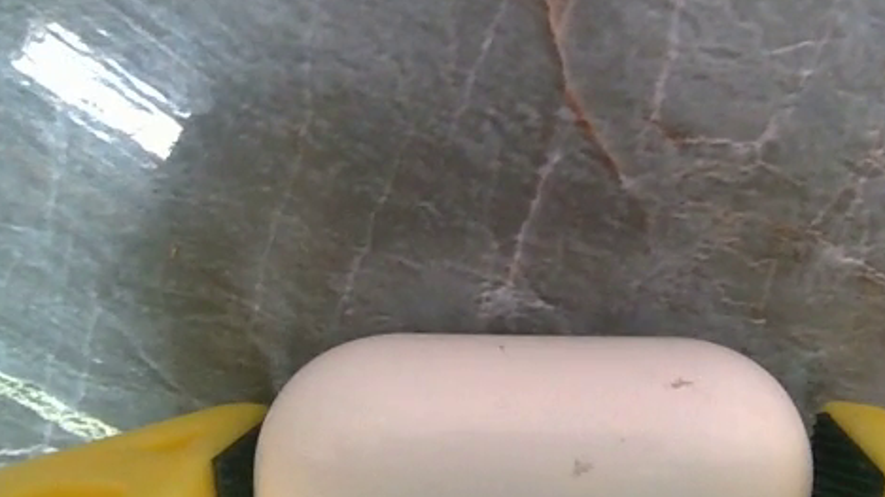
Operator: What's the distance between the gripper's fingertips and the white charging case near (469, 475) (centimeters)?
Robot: ~2.2 cm.
